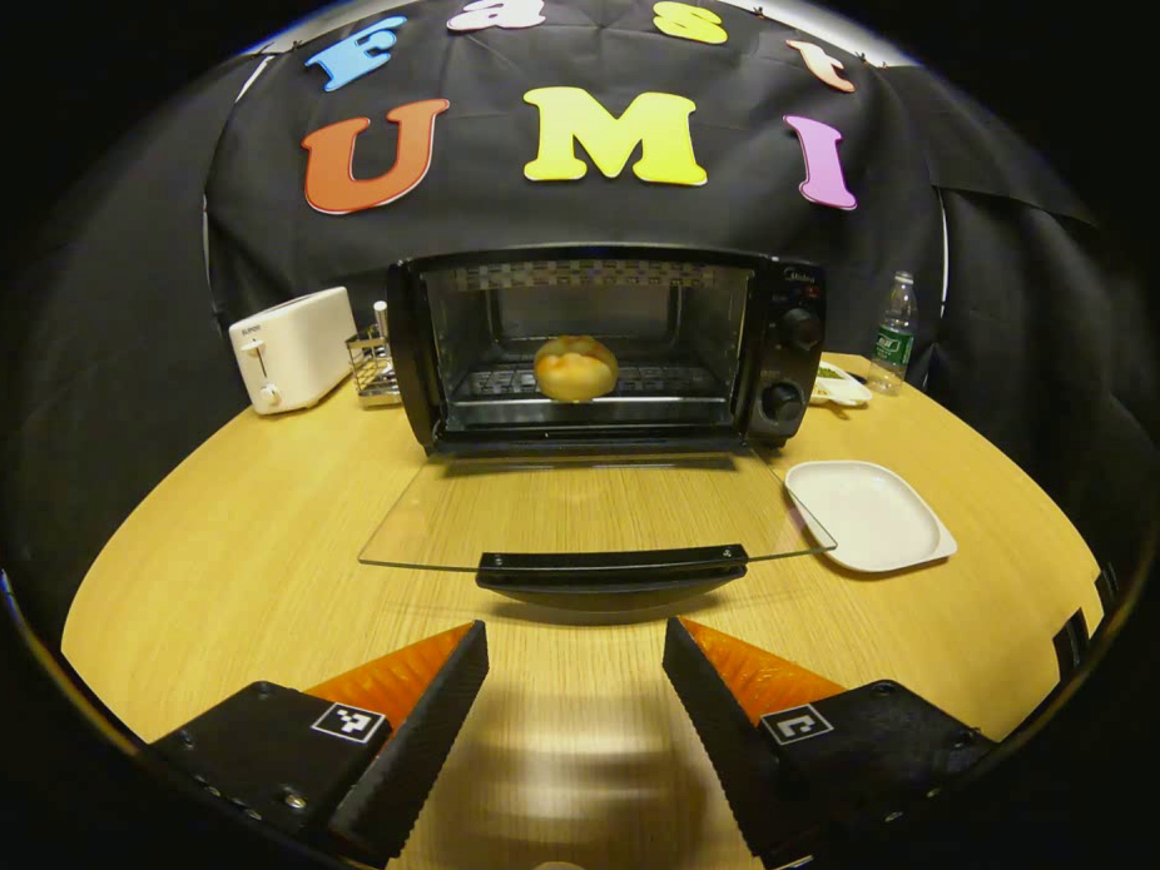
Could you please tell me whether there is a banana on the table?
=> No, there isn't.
Which of the white toaster at column 291, row 347 and the empty white plate at column 871, row 515 is at the front, depth-wise?
=> The empty white plate.
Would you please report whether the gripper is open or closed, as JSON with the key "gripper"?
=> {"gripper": "open"}
What's the round golden bun at column 575, row 367's width (inches)?
=> ~2.5 in.
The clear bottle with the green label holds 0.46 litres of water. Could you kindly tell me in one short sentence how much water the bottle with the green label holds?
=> The bottle holds 0.46 litres of water.
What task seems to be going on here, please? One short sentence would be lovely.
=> The gripper seems to be moving a bread-like item into or out of the toaster oven.
